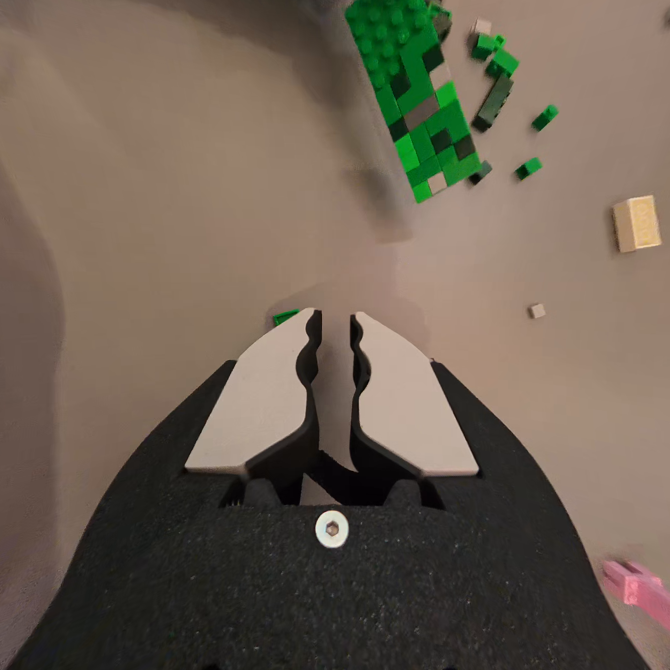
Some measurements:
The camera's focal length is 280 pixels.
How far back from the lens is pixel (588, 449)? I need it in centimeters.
18.6 cm

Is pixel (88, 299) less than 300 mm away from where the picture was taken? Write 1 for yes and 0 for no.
1

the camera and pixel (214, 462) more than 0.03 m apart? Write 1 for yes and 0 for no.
1

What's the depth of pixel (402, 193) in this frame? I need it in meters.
0.179 m

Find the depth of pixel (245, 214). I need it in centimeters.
17.1 cm

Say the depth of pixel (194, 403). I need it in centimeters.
7.8 cm

